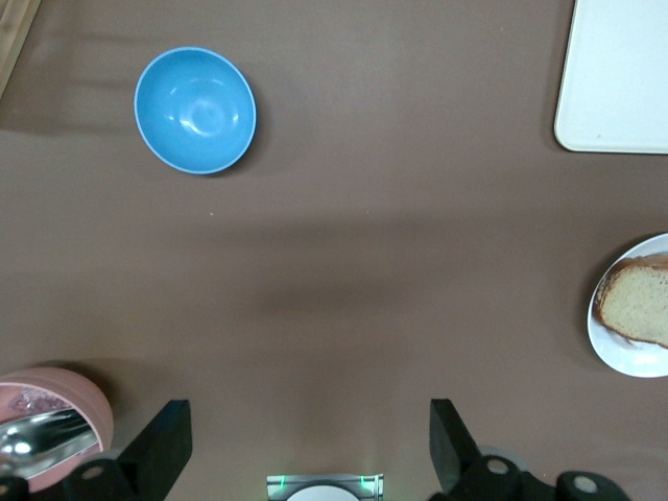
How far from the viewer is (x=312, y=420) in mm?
631

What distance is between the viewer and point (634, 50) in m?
0.493

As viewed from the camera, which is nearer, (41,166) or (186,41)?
(186,41)

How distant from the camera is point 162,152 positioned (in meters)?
0.463

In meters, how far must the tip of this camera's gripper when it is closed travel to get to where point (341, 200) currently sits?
0.395

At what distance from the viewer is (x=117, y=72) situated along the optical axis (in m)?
0.481

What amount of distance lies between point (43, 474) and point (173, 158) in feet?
1.658

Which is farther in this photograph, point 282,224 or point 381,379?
point 381,379

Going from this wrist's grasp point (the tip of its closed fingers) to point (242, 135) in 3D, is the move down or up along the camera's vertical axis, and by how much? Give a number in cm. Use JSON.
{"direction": "up", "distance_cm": 20.6}

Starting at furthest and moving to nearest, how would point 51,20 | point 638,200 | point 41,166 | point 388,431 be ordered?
point 388,431, point 638,200, point 41,166, point 51,20

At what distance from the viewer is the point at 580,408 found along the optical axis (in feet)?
2.112

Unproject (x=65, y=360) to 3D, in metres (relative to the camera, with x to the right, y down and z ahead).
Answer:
(-0.399, 0.155, 0.588)

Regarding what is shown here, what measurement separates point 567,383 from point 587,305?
0.133m

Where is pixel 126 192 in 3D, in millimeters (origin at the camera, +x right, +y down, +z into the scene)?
(-273, -81, 522)

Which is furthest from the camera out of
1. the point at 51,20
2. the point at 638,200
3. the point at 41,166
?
the point at 638,200

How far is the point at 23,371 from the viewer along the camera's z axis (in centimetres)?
54.7

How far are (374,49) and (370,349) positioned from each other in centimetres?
40.3

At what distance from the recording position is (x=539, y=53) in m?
0.492

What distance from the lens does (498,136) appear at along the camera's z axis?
0.519m

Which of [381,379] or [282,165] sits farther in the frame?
[381,379]

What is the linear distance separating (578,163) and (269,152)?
0.407 metres

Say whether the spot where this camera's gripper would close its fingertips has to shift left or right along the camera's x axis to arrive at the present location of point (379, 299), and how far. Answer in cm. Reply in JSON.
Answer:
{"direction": "right", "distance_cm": 7.0}

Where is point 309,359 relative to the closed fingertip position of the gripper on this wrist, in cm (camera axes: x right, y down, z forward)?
(-3.1, 9.3, 43.7)

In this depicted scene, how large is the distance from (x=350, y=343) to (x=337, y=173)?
24.7cm

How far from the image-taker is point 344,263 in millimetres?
560

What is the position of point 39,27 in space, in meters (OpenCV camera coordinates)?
(-0.345, -0.263, 0.465)

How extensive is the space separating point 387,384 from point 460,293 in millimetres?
178
